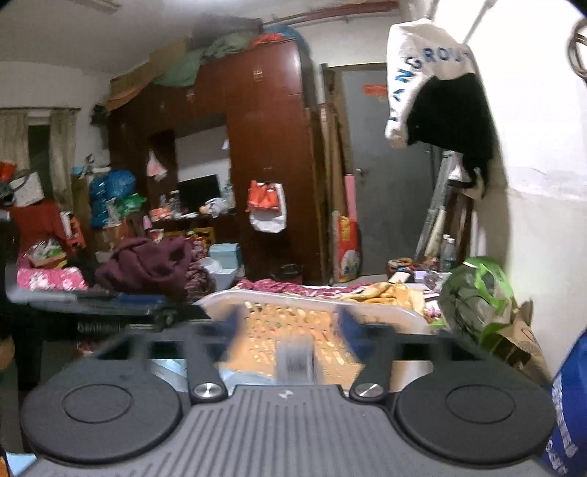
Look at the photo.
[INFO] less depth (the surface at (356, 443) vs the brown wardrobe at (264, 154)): the surface at (356, 443)
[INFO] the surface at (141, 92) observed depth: 2.59 m
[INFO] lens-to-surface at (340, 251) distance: 2.52 m
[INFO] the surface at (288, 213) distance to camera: 2.43 m
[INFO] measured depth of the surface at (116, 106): 2.74 m
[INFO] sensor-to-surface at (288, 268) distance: 2.49 m
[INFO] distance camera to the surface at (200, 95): 2.39 m
